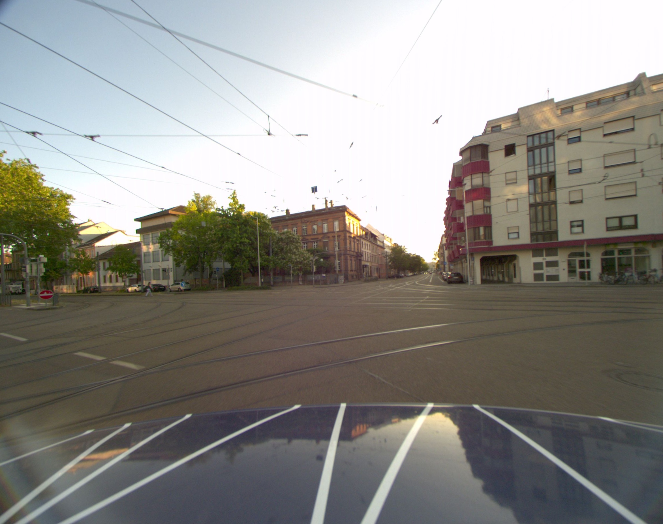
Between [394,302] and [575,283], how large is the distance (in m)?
17.4

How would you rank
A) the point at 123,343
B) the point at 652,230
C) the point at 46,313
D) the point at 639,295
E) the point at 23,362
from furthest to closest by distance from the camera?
the point at 652,230 > the point at 46,313 > the point at 639,295 > the point at 123,343 > the point at 23,362

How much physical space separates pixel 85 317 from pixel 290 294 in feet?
44.1

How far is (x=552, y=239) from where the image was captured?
23.5m

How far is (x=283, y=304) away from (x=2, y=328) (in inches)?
460

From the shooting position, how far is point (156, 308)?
54.5 ft

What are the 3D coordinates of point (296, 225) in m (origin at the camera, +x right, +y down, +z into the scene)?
(-8.01, -8.33, 61.59)

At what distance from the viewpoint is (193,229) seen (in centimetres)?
3970

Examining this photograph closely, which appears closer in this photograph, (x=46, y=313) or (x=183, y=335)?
(x=183, y=335)

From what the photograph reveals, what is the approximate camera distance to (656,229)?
20103mm

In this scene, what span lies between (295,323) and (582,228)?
92.3ft

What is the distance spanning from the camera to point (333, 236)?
56.6m

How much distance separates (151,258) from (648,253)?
72.9 m

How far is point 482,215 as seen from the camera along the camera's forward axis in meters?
25.7

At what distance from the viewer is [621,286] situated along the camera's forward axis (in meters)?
16.9

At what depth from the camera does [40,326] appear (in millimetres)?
11397

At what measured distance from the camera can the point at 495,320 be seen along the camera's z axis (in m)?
7.82

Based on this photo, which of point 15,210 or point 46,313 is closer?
point 46,313

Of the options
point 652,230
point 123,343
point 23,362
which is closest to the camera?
point 23,362

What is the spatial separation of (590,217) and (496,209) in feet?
24.3

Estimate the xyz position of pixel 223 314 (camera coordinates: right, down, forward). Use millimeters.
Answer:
(-4997, 2487, 12112)

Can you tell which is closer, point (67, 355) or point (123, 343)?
point (67, 355)

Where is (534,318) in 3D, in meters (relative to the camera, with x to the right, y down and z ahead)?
(6.53, 1.82, 7.85)
